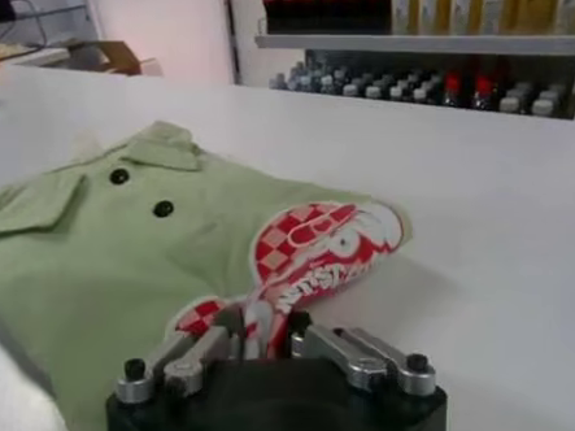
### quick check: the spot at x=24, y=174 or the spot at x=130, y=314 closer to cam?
spot at x=130, y=314

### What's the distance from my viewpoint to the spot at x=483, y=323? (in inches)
9.1

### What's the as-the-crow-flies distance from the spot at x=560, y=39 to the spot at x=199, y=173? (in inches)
36.6

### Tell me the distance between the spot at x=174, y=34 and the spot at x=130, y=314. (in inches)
100.4

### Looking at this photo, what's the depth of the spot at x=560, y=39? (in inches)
37.8

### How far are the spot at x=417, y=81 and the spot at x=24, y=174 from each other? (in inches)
44.9

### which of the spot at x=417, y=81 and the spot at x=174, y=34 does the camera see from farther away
spot at x=174, y=34

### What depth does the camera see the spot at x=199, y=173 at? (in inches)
15.1

